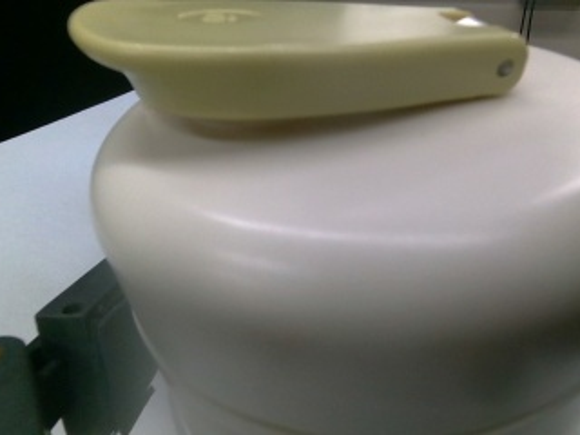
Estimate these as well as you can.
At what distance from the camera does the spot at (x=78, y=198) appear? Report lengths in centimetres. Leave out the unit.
27.7

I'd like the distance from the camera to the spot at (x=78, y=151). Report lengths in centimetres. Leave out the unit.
34.3

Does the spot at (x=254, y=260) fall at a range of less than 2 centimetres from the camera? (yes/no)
No

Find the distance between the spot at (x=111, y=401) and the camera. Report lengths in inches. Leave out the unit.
2.6

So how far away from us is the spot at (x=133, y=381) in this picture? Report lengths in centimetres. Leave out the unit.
7.2

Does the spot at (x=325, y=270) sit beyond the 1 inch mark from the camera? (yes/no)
Yes

